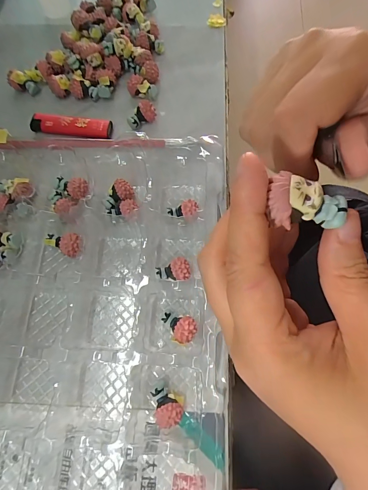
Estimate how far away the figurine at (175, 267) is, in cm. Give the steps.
Edges: (155, 269), (190, 269)
Physical span ≈ 2.9 cm
Apparent span = 190 - 155 = 35 px
Focal length ≈ 290 px
Distance from the camera = focal length × physical span / apparent span = 290 × 2.9 / 35 = 24.0 cm
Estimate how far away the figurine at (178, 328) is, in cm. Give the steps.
Edges: (161, 320), (195, 320)
Physical span ≈ 2.6 cm
Apparent span = 195 - 161 = 34 px
Distance from the camera = focal length × physical span / apparent span = 290 × 2.6 / 34 = 22.2 cm
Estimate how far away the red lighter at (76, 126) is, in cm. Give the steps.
Edges: (29, 123), (112, 131)
Physical span ≈ 8.3 cm
Apparent span = √((112 - 29)² + (131 - 123)²) = 83 px
Distance from the camera = focal length × physical span / apparent span = 290 × 8.3 / 83 = 29.0 cm
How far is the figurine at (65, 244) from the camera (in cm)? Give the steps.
Edges: (47, 234), (81, 251)
Physical span ≈ 3.2 cm
Apparent span = √((81 - 47)² + (251 - 234)²) = 38 px
Distance from the camera = focal length × physical span / apparent span = 290 × 3.2 / 38 = 24.4 cm
